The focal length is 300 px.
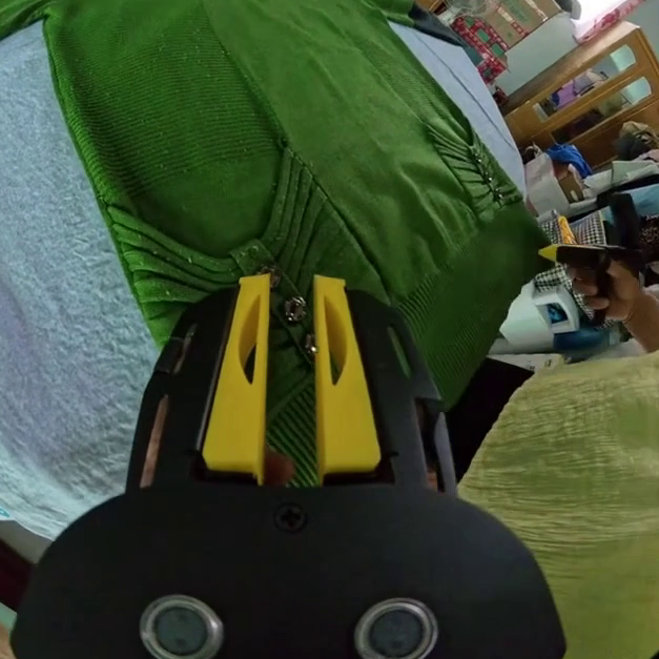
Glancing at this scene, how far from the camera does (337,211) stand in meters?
0.197

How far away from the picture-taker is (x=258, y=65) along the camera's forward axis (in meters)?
0.178

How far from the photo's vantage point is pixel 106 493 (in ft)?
0.353

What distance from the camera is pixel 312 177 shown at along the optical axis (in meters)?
0.188

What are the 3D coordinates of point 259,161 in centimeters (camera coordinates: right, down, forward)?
(-4.5, -11.0, 17.1)

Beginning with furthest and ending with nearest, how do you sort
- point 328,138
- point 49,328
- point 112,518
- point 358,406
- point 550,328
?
point 550,328, point 328,138, point 49,328, point 358,406, point 112,518

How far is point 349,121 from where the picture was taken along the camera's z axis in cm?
21.8

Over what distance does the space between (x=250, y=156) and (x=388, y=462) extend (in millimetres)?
188

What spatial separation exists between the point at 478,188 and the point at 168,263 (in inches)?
13.54

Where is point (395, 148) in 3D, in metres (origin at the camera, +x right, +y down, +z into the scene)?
(0.067, -0.165, 0.242)

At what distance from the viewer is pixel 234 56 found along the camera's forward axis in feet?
0.552

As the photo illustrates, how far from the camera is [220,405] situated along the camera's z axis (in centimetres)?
7.3

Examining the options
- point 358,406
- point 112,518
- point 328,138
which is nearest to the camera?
point 112,518

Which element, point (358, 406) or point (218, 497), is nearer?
point (218, 497)

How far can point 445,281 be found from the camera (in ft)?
0.819

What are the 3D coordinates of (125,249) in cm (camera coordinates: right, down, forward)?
(-10.3, -3.8, 12.3)

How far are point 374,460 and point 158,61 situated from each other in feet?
0.883

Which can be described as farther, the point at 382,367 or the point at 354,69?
the point at 354,69

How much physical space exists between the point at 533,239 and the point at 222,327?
1.461 feet

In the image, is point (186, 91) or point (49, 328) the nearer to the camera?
point (49, 328)

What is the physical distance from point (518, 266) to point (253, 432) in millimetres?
386

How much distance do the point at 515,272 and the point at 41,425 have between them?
447mm

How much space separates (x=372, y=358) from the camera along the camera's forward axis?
3.52 inches
